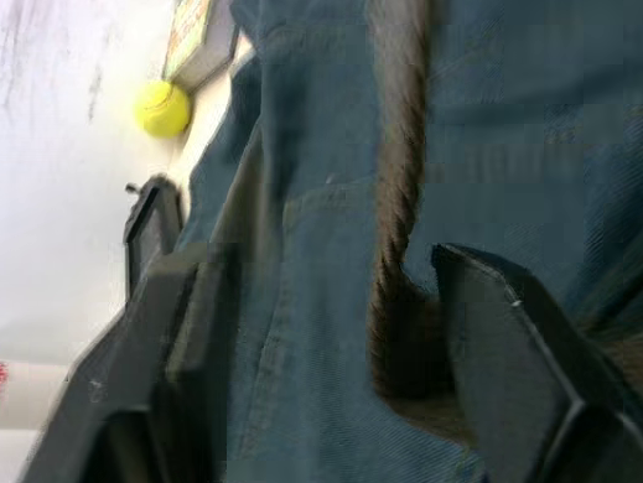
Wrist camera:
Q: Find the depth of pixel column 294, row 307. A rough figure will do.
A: approximately 27cm
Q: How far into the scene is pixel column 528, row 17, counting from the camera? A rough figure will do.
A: approximately 16cm
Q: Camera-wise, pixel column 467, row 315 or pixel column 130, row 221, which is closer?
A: pixel column 467, row 315
